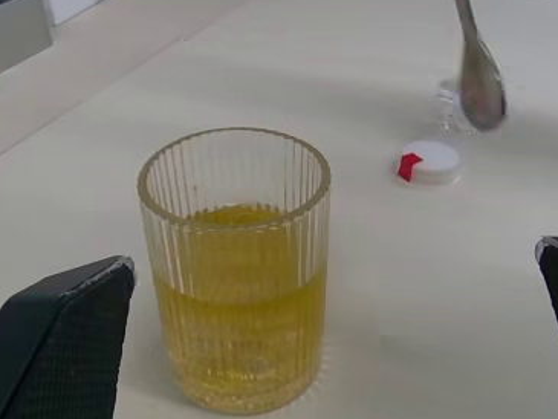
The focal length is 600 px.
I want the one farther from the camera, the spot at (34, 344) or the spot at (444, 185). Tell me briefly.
Farther: the spot at (444, 185)
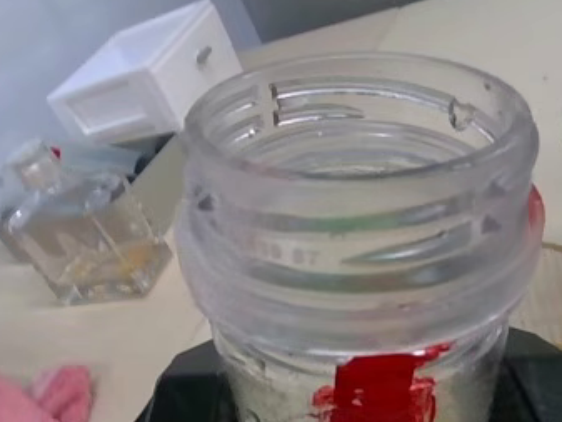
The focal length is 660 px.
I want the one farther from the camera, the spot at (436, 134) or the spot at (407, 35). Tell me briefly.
Farther: the spot at (407, 35)
